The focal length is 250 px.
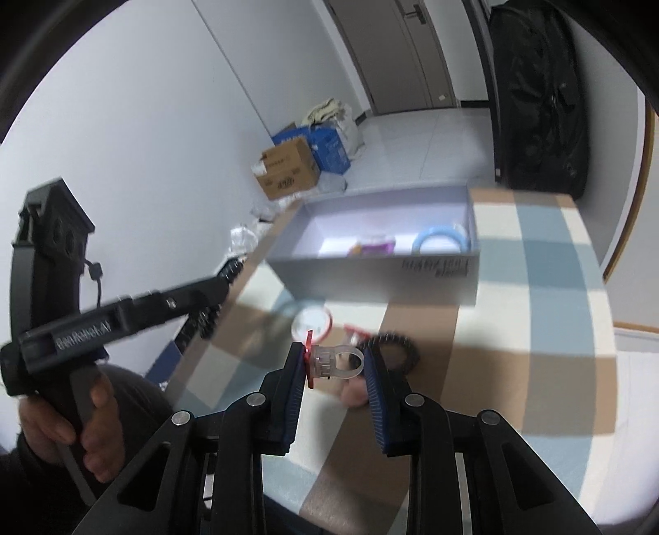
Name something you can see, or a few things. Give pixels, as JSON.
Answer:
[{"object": "clear plastic ring", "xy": [338, 362]}]

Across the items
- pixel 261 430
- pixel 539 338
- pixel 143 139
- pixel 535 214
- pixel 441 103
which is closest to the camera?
pixel 261 430

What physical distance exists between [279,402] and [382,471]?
4.49 inches

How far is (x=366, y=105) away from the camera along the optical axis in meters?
2.065

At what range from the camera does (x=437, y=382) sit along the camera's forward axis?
16.4 cm

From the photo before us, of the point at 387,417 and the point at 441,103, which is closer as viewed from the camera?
the point at 387,417

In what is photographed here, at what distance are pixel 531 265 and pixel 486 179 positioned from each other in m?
1.029

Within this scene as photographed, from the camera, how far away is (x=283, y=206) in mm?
1132

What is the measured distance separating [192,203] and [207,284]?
1.025 metres

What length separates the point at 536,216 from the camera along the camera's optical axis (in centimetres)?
21.6

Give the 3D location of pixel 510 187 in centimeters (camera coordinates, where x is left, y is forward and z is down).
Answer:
(-38.9, 43.9, -22.2)

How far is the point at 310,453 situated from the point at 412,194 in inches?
9.72

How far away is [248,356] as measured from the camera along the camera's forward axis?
0.243 meters

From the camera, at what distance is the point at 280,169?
107.6cm

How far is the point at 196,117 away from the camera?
2.713ft

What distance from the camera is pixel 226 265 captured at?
1101mm

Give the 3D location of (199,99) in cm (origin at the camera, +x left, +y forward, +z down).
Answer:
(63.3, 80.2, -85.7)

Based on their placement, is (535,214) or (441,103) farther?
(441,103)
